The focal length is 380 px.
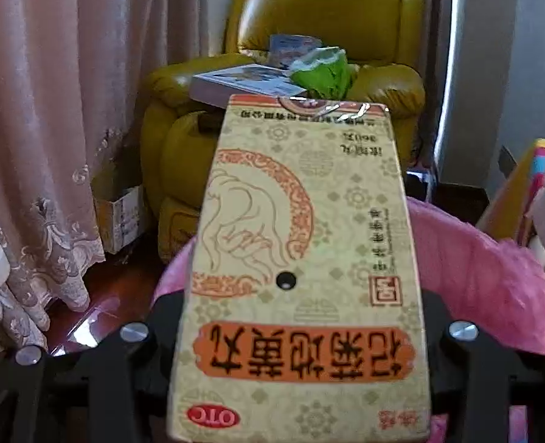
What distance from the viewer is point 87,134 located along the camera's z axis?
3.552ft

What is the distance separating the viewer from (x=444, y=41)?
1449 millimetres

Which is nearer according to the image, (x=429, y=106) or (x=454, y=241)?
(x=454, y=241)

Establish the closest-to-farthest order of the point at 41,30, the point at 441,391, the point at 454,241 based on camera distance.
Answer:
the point at 441,391 → the point at 454,241 → the point at 41,30

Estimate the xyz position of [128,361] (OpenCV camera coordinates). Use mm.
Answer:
(-30, 30, 71)

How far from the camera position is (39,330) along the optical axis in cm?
90.5

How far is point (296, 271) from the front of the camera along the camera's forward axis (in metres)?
0.08

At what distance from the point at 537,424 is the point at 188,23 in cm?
157.6

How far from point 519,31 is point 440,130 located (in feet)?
2.11

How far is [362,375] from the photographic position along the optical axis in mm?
67

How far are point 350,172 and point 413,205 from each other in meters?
0.21

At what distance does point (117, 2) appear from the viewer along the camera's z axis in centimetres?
99.1

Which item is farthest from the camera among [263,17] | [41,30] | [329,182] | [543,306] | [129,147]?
[263,17]

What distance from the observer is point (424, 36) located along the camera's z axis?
4.852ft

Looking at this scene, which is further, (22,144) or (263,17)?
(263,17)

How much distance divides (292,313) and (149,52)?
4.700ft

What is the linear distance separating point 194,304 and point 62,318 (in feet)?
4.01

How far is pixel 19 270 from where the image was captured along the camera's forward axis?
2.745 ft

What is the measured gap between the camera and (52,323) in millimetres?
1025

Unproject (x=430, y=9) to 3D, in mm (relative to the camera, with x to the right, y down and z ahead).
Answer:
(720, -956, 1400)

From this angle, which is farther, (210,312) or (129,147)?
(129,147)

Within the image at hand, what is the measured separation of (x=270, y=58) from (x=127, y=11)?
561 millimetres

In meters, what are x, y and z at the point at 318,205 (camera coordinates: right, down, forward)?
(0.011, -0.004, 0.089)
